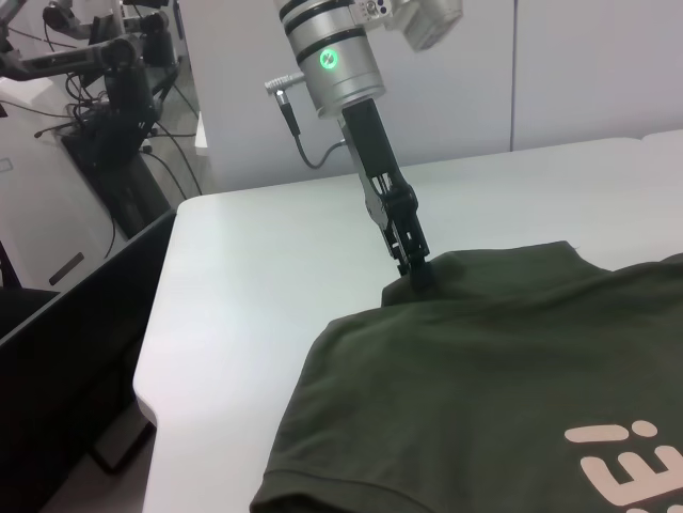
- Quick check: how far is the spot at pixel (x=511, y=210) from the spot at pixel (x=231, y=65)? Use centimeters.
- That's roughly 38.2 cm.
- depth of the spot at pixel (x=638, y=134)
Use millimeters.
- Depth: 884 mm.
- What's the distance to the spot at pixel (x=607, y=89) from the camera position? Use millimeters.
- I'd say 855 mm.
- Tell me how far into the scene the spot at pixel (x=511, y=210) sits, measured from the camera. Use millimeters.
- The depth is 684 mm.
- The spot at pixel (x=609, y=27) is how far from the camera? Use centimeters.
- 81.7 cm.
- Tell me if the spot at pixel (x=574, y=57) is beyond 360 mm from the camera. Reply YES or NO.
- YES
